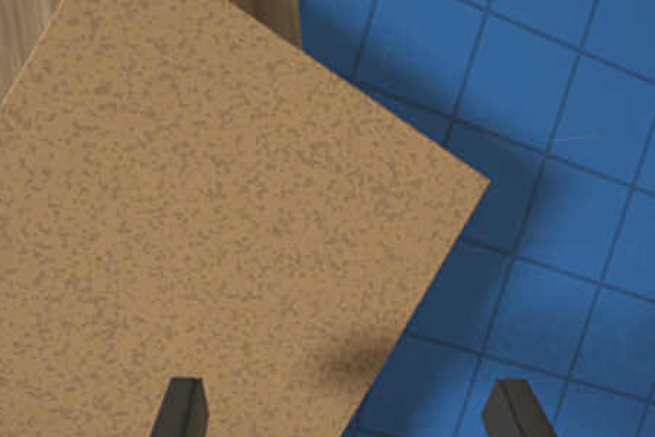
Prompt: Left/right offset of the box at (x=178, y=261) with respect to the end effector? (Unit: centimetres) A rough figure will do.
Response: left by 4 centimetres

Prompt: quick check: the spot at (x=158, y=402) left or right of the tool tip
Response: left

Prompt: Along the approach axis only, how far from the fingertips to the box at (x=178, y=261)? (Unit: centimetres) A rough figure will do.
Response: about 3 centimetres

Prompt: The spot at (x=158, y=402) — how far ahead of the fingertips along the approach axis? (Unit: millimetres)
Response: about 11 millimetres

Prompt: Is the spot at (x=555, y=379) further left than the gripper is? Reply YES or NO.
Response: NO

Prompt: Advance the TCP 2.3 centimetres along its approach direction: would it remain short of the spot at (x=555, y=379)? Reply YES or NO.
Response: YES

